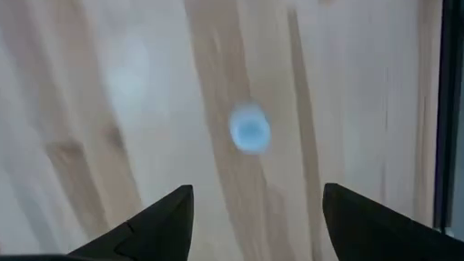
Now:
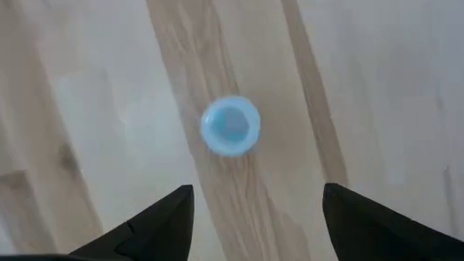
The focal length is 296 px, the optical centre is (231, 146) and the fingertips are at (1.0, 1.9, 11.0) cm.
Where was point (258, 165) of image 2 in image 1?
[258, 151]
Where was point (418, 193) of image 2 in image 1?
[364, 177]
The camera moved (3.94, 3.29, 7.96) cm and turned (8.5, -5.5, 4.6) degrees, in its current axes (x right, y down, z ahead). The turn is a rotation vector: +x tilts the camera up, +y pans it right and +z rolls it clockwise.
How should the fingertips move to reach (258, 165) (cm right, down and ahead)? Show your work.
In image 1: (258, 151)
Lens distortion: small
With the camera's turn undone = (258, 151) rotated by (-8.5, 5.5, -4.6) degrees = (290, 192)
Shift in x = 290 - 258 = 32 px
Pixels from centre = 290 - 231 = 59 px
Depth = (focal length × move right - pixels from centre × move ahead) / shift = (296 × 3.94 - 59 × 7.96) / 32 = (1166.24 - 469.64) / 32 = 696.6 / 32 = 21.8 cm
Right of the camera = (x - centre x) × depth / focal length = (258 - 231) × 21.8 / 296 = 2.0 cm
Down from the camera = (y - centre y) × depth / focal length = (165 - 146) × 21.8 / 296 = 1.4 cm
From the fingertips = (right, down, depth) - fingertips = (2.0, 1.4, 21.8) - (1.0, 1.9, 11.0) = (1.0, -0.5, 10.8) cm
If I closed now, would that point be between the fingertips? no
